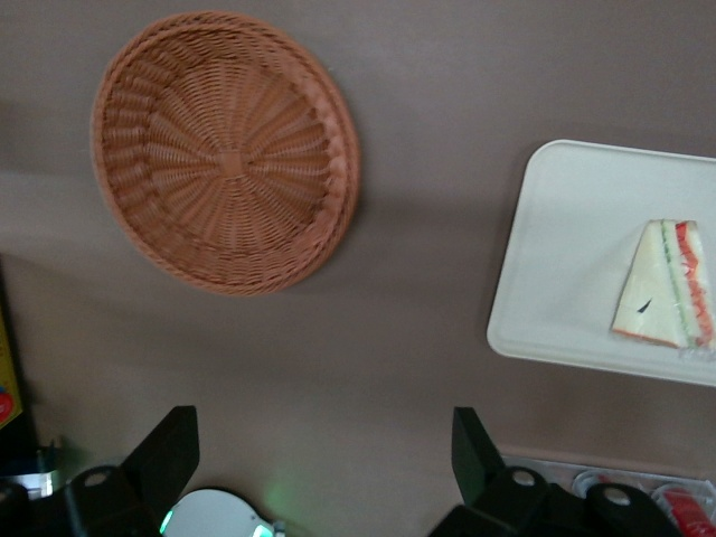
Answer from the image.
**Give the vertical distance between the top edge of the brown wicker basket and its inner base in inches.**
~1.7 inches

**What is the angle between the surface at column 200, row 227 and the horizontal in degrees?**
~3 degrees

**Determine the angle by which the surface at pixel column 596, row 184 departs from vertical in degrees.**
~90 degrees

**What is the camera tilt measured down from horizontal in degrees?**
~69 degrees

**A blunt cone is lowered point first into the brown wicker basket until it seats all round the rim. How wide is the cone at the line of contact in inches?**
~10.8 inches

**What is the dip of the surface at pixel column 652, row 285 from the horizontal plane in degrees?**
~1 degree

